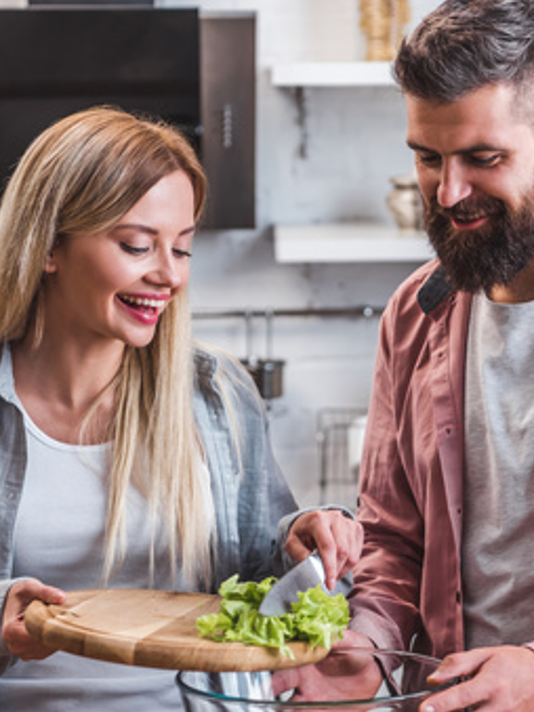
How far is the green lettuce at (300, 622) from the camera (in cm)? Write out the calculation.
Edge pixels: (198, 618), (342, 637)
True span ≈ 14.9 cm
Span in the image = √((342 - 198)² + (637 - 618)²) = 145 px
Focal length ≈ 1580 px
Distance = focal length · true span / span in the image = 1580 · 14.9 / 145 = 162.4 cm
